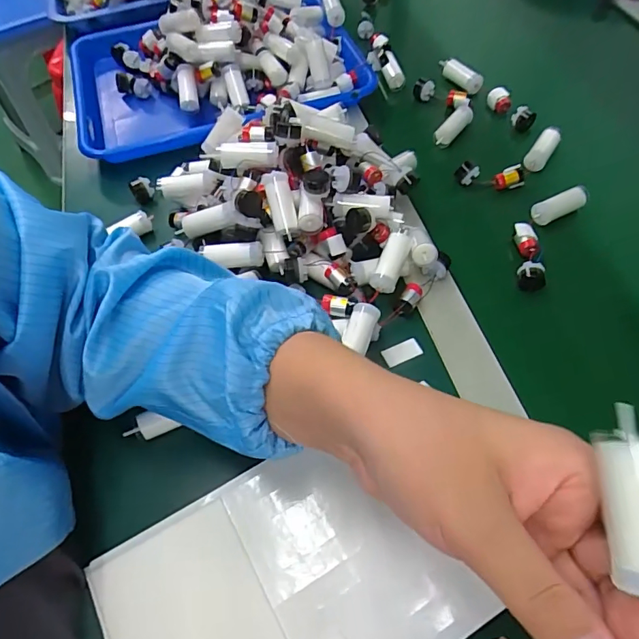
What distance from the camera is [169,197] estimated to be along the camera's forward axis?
0.454 metres

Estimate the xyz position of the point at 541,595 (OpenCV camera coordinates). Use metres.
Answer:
(0.076, 0.094, 0.161)

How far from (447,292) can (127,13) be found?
59.5 centimetres

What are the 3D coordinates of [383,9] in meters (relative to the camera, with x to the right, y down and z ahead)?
(0.101, -0.486, 0.744)

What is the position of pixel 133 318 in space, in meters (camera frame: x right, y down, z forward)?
(-0.112, -0.001, 0.284)

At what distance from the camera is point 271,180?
38.2cm

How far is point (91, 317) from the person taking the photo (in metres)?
0.285

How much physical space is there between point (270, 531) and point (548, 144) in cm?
46.1

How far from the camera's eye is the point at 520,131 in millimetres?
542

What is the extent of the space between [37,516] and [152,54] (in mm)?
545

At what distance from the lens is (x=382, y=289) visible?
38.5 centimetres

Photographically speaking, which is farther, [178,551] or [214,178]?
[214,178]

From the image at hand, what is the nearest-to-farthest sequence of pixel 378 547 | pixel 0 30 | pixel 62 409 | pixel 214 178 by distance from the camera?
1. pixel 378 547
2. pixel 62 409
3. pixel 214 178
4. pixel 0 30

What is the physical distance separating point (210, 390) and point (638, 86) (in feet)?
3.172

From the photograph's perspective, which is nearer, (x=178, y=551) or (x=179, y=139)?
(x=178, y=551)

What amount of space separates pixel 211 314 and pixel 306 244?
17.2 centimetres

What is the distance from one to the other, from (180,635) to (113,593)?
4.9 centimetres

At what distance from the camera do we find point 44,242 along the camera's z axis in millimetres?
259

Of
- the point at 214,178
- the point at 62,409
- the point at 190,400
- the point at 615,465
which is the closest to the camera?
the point at 615,465

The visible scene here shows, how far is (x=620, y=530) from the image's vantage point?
0.522ft

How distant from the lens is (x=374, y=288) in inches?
15.22

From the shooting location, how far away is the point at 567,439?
0.187m

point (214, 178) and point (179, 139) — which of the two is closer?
point (214, 178)
